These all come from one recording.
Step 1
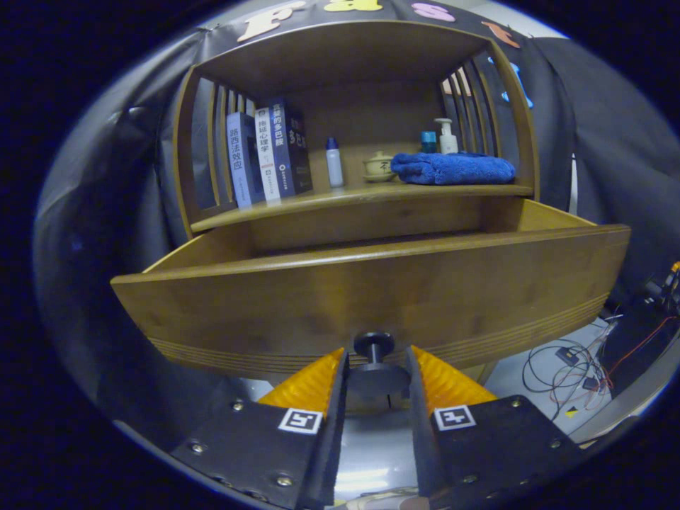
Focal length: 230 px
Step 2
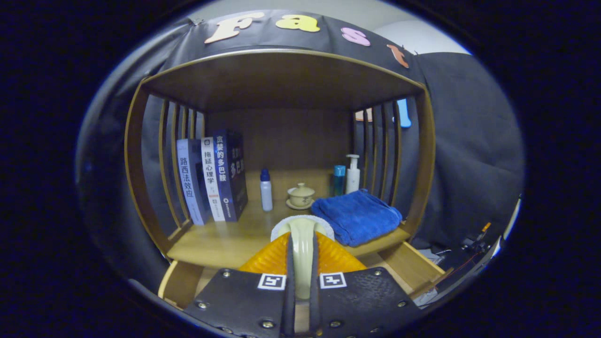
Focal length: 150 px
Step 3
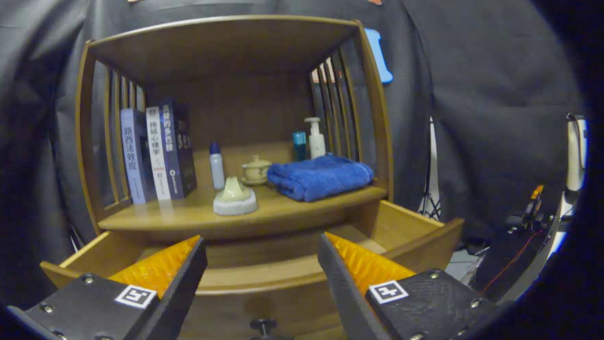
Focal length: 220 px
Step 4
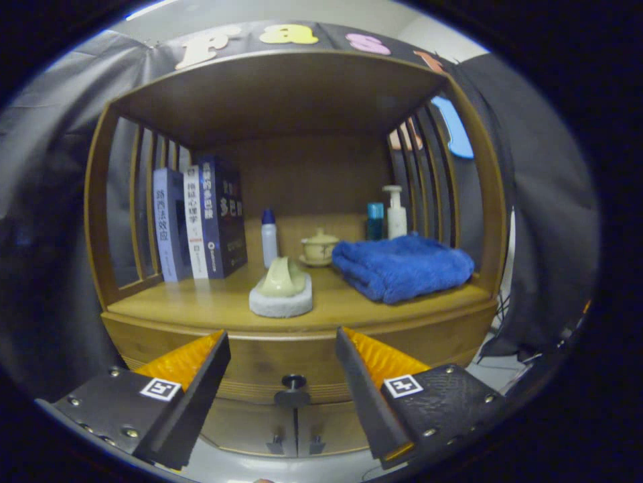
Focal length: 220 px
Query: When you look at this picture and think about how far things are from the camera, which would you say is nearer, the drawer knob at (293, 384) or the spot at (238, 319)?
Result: the drawer knob at (293, 384)
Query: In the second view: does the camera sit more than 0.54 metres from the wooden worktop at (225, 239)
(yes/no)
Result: no
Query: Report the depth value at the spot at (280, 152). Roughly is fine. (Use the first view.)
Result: 0.43 metres
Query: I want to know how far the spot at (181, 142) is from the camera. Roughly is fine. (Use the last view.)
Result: 0.40 metres
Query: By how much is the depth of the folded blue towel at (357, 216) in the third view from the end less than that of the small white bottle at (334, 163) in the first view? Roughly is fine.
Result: 0.20 metres
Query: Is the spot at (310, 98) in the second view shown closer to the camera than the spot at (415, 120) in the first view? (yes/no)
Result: yes
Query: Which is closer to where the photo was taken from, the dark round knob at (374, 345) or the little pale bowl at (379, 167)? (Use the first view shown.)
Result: the dark round knob
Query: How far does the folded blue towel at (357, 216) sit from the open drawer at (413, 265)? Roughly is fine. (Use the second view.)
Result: 0.20 metres
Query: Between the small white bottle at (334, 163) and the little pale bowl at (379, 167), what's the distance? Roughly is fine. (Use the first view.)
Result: 0.10 metres
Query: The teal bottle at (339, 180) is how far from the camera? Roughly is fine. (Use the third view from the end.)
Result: 0.49 metres
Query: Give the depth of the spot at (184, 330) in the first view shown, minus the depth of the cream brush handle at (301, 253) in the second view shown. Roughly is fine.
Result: 0.06 metres
